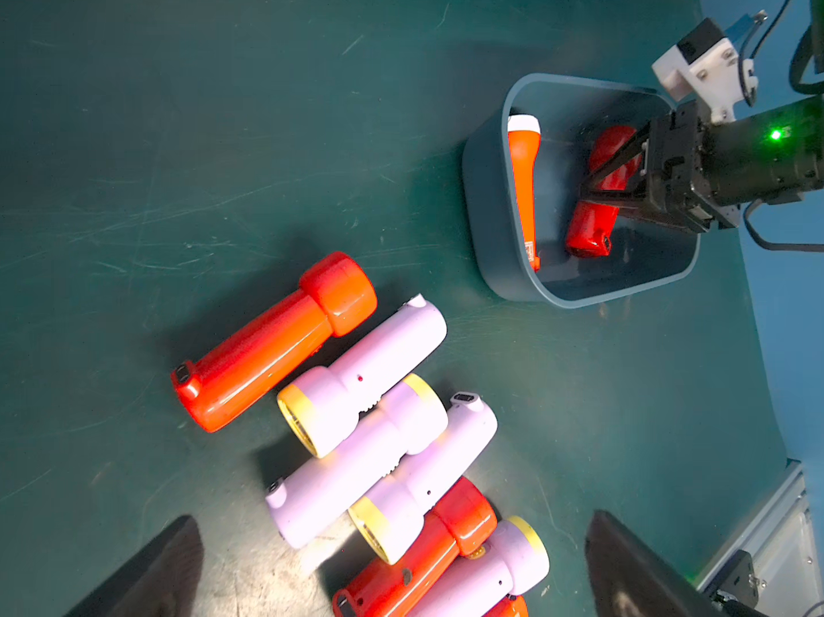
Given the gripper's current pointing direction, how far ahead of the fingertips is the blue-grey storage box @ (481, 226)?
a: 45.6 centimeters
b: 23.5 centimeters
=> b
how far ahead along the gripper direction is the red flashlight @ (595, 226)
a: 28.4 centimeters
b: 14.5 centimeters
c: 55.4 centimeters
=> a
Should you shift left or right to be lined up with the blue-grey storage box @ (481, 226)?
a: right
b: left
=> a
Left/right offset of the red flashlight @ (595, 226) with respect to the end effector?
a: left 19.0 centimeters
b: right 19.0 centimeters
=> b
